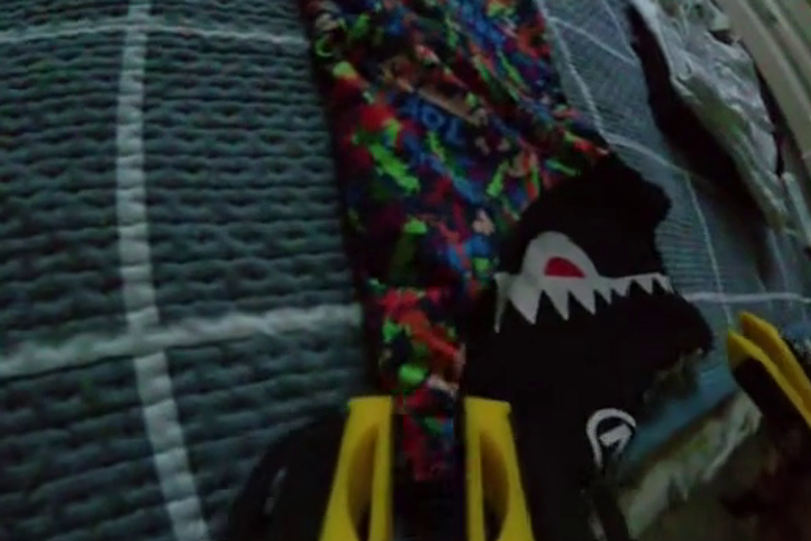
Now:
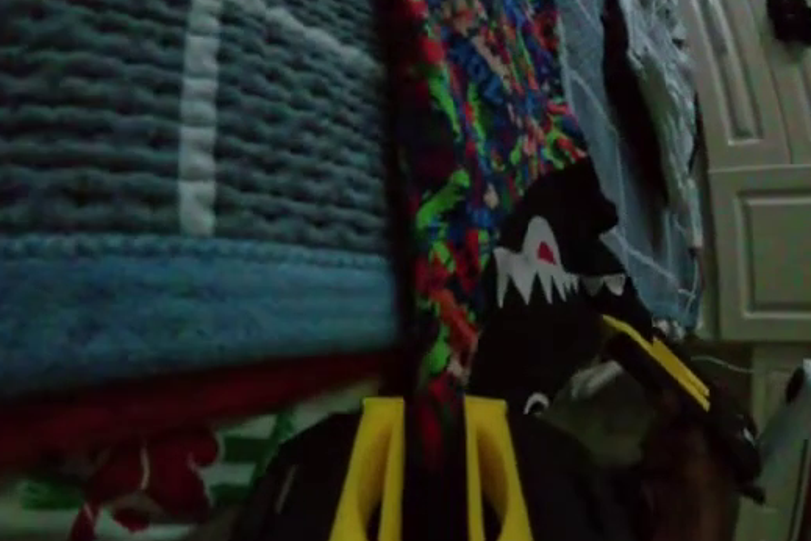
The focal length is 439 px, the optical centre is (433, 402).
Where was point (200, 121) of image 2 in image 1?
[181, 493]
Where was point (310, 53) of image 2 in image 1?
[267, 351]
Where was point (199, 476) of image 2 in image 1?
out of view
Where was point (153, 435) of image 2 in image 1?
out of view
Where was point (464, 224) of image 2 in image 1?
moved
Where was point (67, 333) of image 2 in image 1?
out of view
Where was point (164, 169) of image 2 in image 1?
out of view
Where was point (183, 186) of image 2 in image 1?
out of view
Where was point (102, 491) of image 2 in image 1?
out of view
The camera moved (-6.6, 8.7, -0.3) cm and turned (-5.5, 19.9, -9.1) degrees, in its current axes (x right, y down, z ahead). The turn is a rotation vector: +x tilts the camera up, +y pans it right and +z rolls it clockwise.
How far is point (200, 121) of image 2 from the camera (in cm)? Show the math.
In image 1: (181, 493)
Lens distortion: too large to triangulate
Depth ~ 10.5 cm
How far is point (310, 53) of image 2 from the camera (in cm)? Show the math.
In image 1: (267, 351)
Lens distortion: too large to triangulate
Depth ~ 13.7 cm
